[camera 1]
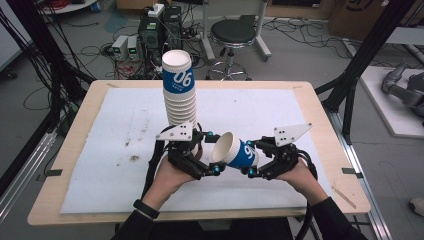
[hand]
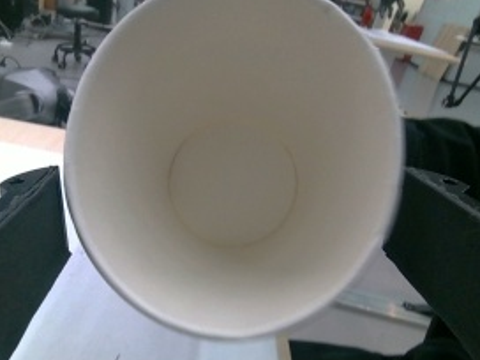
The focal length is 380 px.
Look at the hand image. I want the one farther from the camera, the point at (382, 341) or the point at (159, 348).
The point at (382, 341).
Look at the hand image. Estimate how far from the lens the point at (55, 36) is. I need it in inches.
137 inches.
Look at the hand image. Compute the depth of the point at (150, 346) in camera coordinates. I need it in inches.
10 inches.
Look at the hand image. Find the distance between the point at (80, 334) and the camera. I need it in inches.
10 inches.
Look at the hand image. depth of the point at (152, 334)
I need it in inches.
11 inches.
